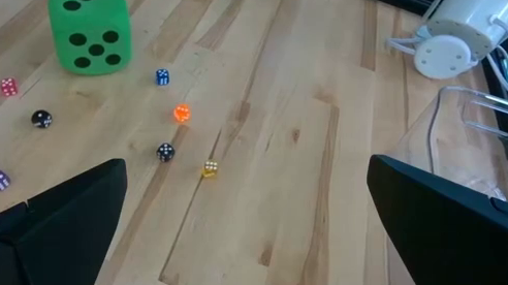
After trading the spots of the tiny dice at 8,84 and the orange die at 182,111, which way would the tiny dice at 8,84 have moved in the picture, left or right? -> right
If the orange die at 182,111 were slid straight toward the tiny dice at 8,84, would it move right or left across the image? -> left
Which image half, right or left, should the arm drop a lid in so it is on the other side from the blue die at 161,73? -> right
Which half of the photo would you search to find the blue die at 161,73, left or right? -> left
